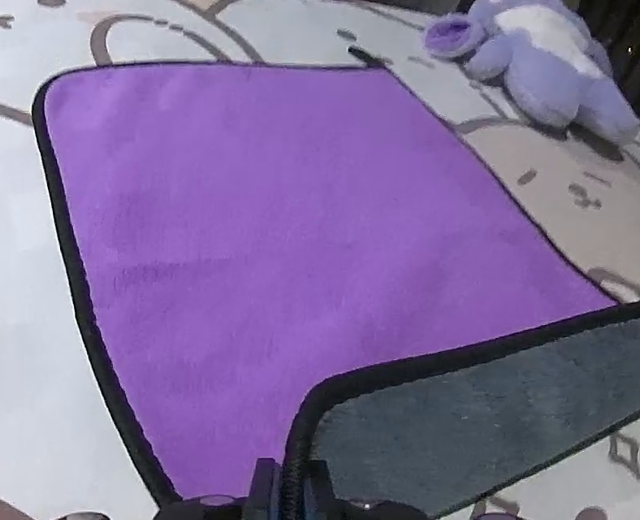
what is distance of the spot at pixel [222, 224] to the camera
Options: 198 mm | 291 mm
291 mm
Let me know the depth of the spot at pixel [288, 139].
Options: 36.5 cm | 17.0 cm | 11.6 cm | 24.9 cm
36.5 cm
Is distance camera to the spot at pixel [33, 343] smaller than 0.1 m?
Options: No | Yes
No
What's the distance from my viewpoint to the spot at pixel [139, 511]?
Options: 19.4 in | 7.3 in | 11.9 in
7.3 in
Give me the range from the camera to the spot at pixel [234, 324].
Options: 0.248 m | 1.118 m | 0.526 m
0.248 m
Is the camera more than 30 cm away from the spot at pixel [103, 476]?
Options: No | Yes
No
